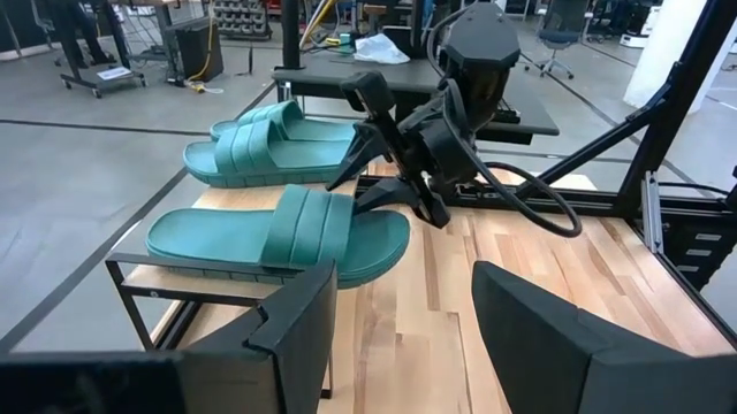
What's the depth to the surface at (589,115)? 3.618 meters
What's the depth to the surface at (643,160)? 0.681 meters
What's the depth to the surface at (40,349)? 1.405 meters
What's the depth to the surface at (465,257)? 0.634 meters
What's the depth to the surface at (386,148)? 0.361 meters
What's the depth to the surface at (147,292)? 0.348 meters
